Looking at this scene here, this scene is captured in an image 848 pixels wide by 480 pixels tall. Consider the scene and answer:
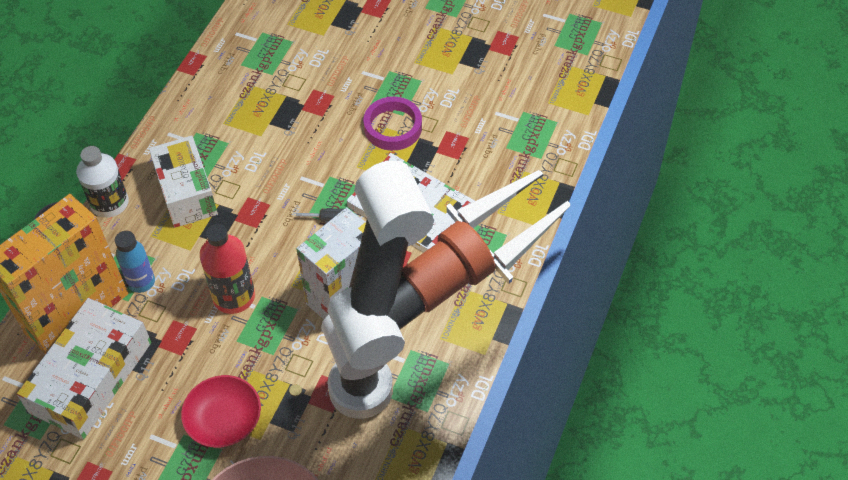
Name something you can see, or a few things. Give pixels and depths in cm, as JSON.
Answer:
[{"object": "bottle", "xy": [134, 262], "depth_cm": 177.4}]

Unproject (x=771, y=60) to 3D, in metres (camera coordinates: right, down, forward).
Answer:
(0.964, -0.498, 3.310)

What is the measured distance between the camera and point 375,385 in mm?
1699

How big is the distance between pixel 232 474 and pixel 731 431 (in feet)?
4.72

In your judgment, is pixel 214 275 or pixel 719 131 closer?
pixel 214 275

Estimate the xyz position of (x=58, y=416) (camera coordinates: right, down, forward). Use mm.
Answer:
(-511, 247, 1668)

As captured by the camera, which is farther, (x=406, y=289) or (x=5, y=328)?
(x=5, y=328)

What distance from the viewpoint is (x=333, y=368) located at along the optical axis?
172.6cm

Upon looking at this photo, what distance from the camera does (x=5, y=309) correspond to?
288.9cm

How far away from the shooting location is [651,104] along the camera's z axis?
6.996 feet

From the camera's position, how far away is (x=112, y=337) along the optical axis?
1.73 metres

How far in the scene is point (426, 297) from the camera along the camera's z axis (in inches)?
56.22

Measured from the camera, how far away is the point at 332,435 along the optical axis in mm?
1705

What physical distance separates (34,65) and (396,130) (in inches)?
67.03

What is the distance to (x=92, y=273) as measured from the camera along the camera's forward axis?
1.74 metres

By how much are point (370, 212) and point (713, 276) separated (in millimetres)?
1730

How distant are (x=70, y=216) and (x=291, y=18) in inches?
26.24

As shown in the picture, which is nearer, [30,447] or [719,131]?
[30,447]
